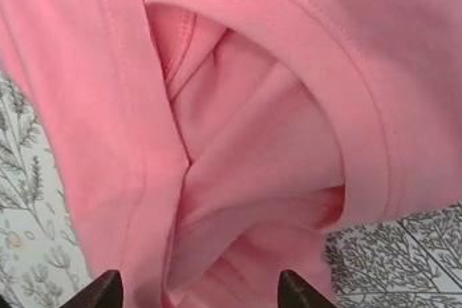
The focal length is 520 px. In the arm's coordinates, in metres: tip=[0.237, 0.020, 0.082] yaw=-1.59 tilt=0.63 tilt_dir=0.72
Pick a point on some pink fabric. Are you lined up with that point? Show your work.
Pink fabric: at (231, 56)
Spot straight below the gripper: (261, 217)
Gap right in the image ≈ -0.018 m
Gap up in the image ≈ 0.055 m
Image right, in the arm's axes = (cos(yaw), sin(yaw)) = (cos(-1.59), sin(-1.59)) = (-0.019, -1.000)
Image up, in the arm's axes = (-sin(yaw), cos(yaw)) = (1.000, -0.019)
Move = gap right × image right + gap up × image up = -0.018 × (-0.019, -1.000) + 0.055 × (1.000, -0.019) = (0.055, 0.017) m
New position = tip + move = (0.237, 0.020) + (0.055, 0.017) = (0.292, 0.037) m
Distance to move = √(0.055² + 0.017²) = 0.058 m
Lined up (within 0.02 m)? 0.058 ≥ 0.02, so no
